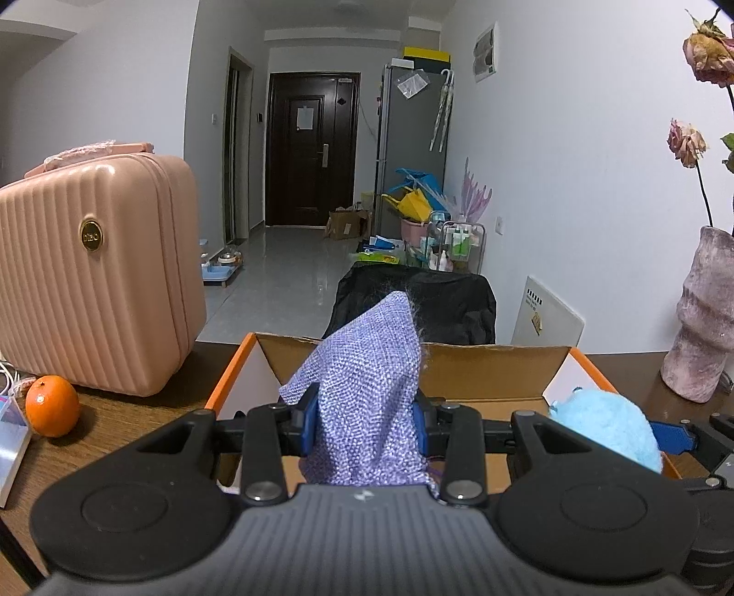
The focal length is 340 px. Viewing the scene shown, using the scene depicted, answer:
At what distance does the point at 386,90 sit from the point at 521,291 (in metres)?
1.97

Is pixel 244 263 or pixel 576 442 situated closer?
pixel 576 442

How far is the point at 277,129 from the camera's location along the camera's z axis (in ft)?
12.97

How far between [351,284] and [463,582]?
1.04 metres

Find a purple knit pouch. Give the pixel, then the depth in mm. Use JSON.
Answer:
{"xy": [367, 390], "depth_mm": 125}

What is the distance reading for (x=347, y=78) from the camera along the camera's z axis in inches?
145.81

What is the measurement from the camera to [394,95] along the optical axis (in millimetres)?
2346

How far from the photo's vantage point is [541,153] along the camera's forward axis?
1.16m

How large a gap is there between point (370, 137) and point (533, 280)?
11.723ft

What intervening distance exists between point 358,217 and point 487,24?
2.74 meters

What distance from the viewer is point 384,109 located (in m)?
2.40

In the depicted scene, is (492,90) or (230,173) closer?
(492,90)

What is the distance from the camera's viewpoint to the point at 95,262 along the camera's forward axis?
0.22 metres

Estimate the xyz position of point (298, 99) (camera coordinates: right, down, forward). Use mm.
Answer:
(-865, -2685, 3804)

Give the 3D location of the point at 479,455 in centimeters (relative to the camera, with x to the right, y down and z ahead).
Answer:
(2.7, 3.5, 7.3)

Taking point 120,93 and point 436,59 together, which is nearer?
point 120,93

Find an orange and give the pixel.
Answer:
(52, 406)

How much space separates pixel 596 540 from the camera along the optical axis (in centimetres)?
3.7

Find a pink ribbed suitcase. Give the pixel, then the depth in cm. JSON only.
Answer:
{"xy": [92, 275], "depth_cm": 22.3}

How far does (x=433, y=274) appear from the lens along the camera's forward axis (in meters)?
1.07

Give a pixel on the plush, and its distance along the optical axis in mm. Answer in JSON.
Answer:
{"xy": [606, 427], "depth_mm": 140}
